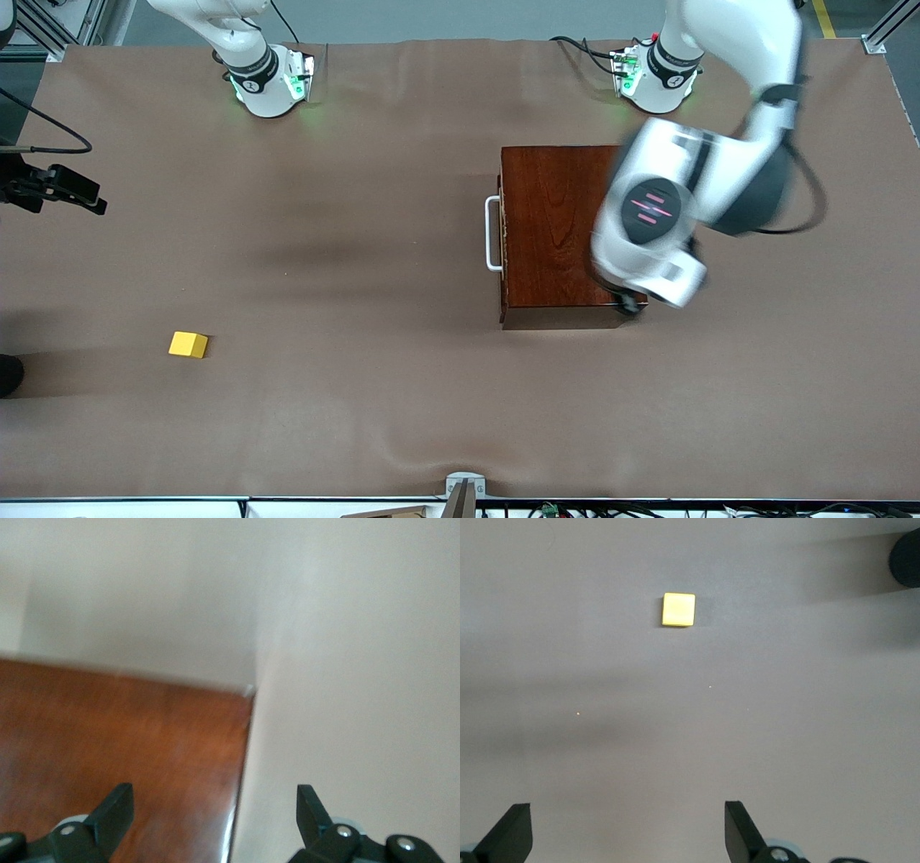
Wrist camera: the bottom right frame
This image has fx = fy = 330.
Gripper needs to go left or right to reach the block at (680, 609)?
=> Right.
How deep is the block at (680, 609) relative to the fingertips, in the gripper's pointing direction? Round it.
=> 15 inches.
